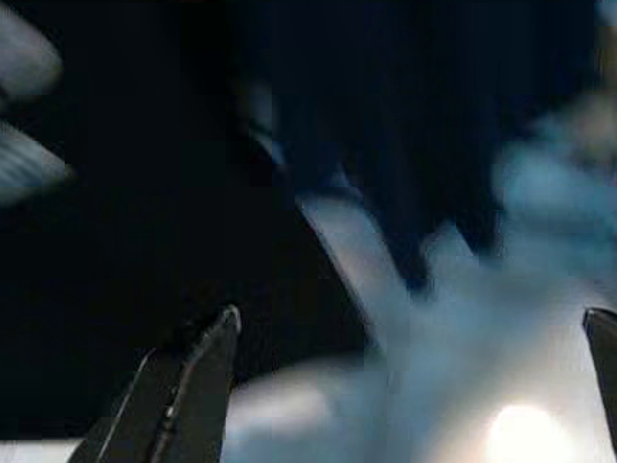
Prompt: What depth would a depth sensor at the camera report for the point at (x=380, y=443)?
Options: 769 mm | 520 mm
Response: 769 mm

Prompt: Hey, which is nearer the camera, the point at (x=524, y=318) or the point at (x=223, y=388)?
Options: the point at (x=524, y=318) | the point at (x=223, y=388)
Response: the point at (x=223, y=388)

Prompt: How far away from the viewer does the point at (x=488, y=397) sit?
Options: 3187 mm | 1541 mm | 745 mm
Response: 745 mm

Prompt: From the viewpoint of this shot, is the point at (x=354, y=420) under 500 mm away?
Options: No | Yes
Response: No

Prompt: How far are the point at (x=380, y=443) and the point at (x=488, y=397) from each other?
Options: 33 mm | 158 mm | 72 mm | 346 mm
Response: 158 mm

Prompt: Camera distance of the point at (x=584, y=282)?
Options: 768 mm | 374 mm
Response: 768 mm

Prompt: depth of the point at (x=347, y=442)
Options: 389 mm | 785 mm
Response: 785 mm

